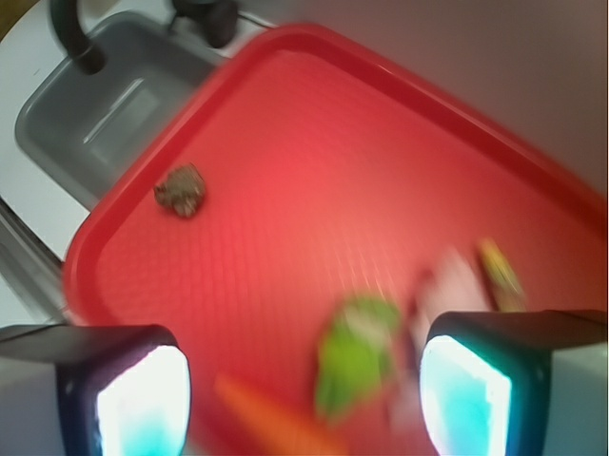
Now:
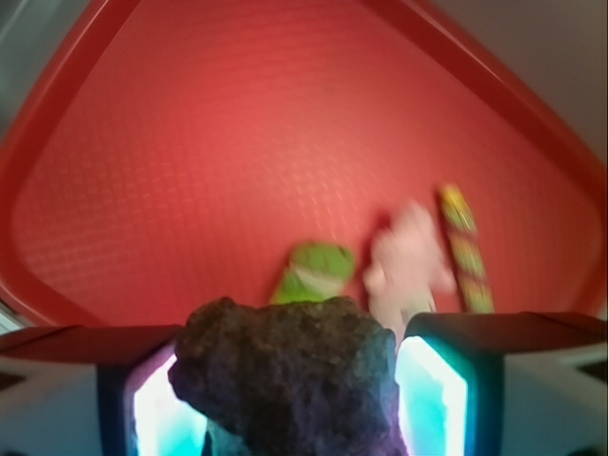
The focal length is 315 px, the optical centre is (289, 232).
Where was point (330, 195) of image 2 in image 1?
[374, 253]
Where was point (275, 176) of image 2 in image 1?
[324, 235]
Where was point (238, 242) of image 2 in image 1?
[289, 294]
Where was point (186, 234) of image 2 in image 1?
[244, 284]
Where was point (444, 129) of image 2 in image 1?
[477, 195]
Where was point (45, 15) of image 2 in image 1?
[146, 110]
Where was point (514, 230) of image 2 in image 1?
[561, 288]
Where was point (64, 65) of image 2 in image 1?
[160, 146]
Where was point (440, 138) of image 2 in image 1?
[474, 202]
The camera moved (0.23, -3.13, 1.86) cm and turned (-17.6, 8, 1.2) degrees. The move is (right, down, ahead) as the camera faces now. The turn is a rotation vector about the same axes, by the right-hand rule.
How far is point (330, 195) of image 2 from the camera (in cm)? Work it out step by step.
Same point in image 1: (374, 253)
Lens distortion: small
With the camera's turn undone = (374, 253) rotated by (17.6, -8, -1.2) degrees = (329, 154)
Parallax in y = 154 - 195 = -41 px
Pixels from centre = 154 - 232 = -78 px
Depth = (focal length * move down - pixels from centre * move ahead) / parallax = (315 * (-3.13) - (-78) * 1.86) / (-41) = (-985.95 - (-145.08)) / (-41) = -840.87 / (-41) = 20.5 cm
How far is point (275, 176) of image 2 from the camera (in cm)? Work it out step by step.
Same point in image 1: (324, 235)
Lens distortion: small
With the camera's turn undone = (324, 235) rotated by (17.6, -8, -1.2) degrees = (279, 135)
Parallax in y = 135 - 176 = -41 px
Pixels from centre = 135 - 232 = -97 px
Depth = (focal length * move down - pixels from centre * move ahead) / parallax = (315 * (-3.13) - (-97) * 1.86) / (-41) = (-985.95 - (-180.42)) / (-41) = -805.53 / (-41) = 19.6 cm
